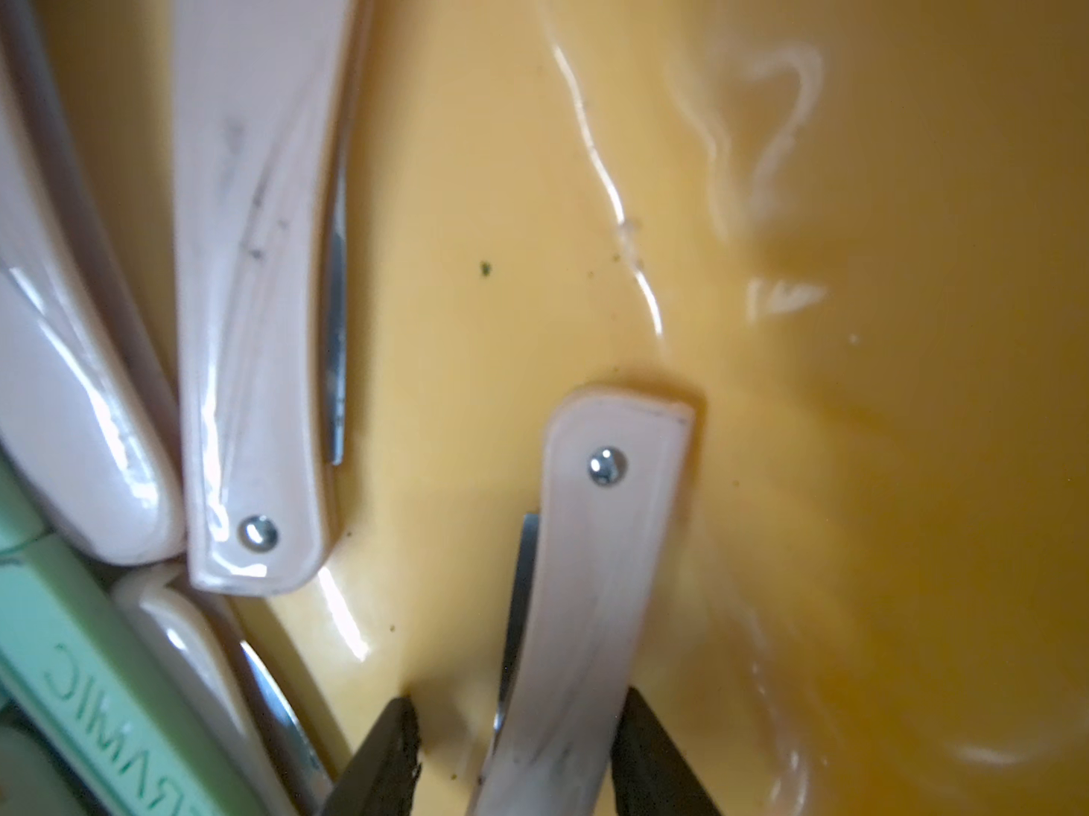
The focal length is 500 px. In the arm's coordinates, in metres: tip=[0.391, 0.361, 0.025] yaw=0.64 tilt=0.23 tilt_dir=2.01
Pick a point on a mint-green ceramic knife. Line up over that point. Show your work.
Mint-green ceramic knife: pixel (108, 680)
Where the gripper would land: (510, 725)
Gap right in the picture ≈ -0.063 m
Gap up in the picture ≈ 0.019 m
Picture right, in the arm's axes = (cos(yaw), sin(yaw)) = (cos(0.64), sin(0.64)) = (0.802, 0.597)
Picture up, in the arm's axes = (-sin(yaw), cos(yaw)) = (-0.597, 0.802)
Move = gap right · picture right + gap up · picture up = -0.063 · (0.802, 0.597) + 0.019 · (-0.597, 0.802) = (-0.062, -0.022) m
New position = tip + move = (0.391, 0.361) + (-0.062, -0.022) = (0.329, 0.339) m
Distance to move = √((-0.062)² + (-0.022)²) = 0.066 m
Lined up already (within 0.02 m)? 0.066 ≥ 0.02, so no
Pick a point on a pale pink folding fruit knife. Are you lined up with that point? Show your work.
Pale pink folding fruit knife: pixel (579, 619)
Where the gripper would land: (510, 725)
Gap right in the picture ≈ 0.011 m
Gap up in the picture ≈ 0.026 m
Picture right, in the arm's axes = (cos(yaw), sin(yaw)) = (cos(0.64), sin(0.64)) = (0.802, 0.597)
Picture up, in the arm's axes = (-sin(yaw), cos(yaw)) = (-0.597, 0.802)
Move = gap right · picture right + gap up · picture up = 0.011 · (0.802, 0.597) + 0.026 · (-0.597, 0.802) = (-0.007, 0.027) m
New position = tip + move = (0.391, 0.361) + (-0.007, 0.027) = (0.384, 0.388) m
Distance to move = √((-0.007)² + 0.027²) = 0.028 m
Lined up (within 0.02 m)? 0.028 ≥ 0.02, so no
